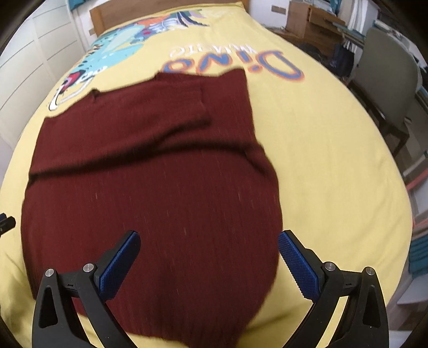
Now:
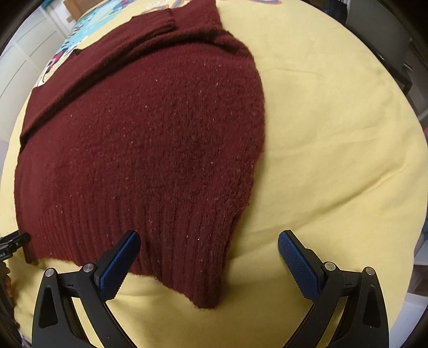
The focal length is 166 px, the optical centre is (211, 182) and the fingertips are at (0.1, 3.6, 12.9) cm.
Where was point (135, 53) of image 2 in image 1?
[166, 147]
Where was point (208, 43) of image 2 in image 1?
[240, 155]
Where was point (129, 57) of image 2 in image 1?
[159, 150]
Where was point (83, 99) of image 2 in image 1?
[107, 181]
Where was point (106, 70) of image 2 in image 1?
[132, 154]
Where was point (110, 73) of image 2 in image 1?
[136, 160]
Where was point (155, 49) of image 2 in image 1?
[187, 146]
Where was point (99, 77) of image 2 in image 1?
[123, 160]
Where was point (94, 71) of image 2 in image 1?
[119, 154]
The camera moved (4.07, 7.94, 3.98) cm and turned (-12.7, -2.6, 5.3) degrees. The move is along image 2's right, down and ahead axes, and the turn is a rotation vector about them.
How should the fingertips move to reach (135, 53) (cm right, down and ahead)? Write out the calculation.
Match in image 1: (166, 147)
Lens distortion: too large to triangulate
Estimated depth: about 14.3 cm
Right of the camera: about -9.5 cm
Down from the camera: about -16.3 cm
From the fingertips = (right, down, depth) - fingertips = (-9.5, -16.3, 14.3) - (0.1, 3.6, 12.9) = (-9.6, -19.9, 1.4) cm
Between the fingers? no
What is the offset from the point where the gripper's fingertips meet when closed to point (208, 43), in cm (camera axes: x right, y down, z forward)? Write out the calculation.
Match in image 1: (240, 155)
Lens distortion: too large to triangulate
Estimated depth: about 13.4 cm
Right of the camera: about -0.3 cm
Down from the camera: about -15.3 cm
From the fingertips = (right, down, depth) - fingertips = (-0.3, -15.3, 13.4) - (0.1, 3.6, 12.9) = (-0.4, -18.9, 0.5) cm
Between the fingers? no
